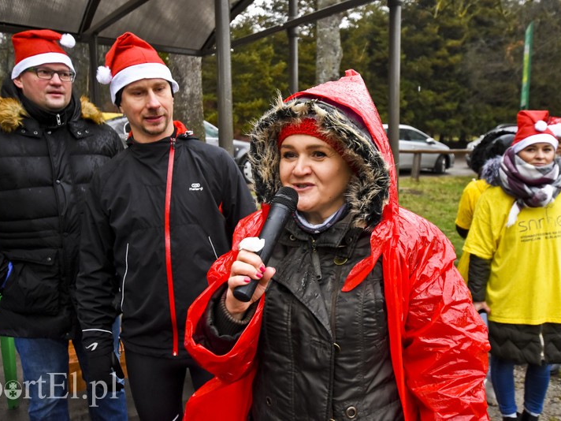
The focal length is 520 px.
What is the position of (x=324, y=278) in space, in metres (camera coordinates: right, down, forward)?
(0.14, 0.21, 1.63)

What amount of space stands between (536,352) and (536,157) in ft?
3.82

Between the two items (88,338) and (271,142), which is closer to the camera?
(271,142)

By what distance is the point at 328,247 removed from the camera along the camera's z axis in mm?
1651

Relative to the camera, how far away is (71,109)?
9.05 ft

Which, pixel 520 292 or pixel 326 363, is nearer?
pixel 326 363

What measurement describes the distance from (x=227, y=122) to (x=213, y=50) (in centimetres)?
216

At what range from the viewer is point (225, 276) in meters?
1.68

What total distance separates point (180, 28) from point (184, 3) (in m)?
0.38

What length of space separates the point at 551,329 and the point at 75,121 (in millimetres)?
3002

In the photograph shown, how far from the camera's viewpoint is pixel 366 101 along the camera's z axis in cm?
171

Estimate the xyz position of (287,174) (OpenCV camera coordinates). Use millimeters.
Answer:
(24, -114, 1648)

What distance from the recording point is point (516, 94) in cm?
2632

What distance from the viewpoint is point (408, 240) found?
161 centimetres

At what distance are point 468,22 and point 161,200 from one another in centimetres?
3171

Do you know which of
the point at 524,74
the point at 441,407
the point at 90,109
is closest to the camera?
the point at 441,407

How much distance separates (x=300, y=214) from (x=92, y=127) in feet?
5.43

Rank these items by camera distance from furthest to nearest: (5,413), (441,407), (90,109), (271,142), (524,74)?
(524,74) > (5,413) > (90,109) > (271,142) > (441,407)

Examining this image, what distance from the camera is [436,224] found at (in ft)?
29.5

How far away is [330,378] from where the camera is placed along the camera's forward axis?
5.16 feet

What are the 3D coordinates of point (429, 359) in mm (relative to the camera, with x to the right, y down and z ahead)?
(450, 453, 1571)

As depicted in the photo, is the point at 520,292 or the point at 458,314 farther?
the point at 520,292

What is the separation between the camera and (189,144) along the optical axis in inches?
98.7
